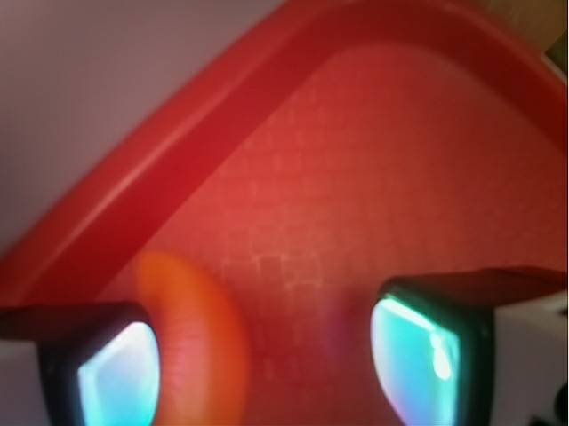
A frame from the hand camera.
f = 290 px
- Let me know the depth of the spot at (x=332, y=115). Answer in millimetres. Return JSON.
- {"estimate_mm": 93}
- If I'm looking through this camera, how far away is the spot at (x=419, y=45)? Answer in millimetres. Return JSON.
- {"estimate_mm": 97}
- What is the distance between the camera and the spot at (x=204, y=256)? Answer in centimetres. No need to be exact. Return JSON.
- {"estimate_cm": 8}
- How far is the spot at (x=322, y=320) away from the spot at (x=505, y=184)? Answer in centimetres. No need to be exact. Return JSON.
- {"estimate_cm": 7}
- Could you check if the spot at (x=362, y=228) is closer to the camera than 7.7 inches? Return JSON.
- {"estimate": true}
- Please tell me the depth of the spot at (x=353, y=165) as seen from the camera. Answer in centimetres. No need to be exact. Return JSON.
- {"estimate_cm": 9}
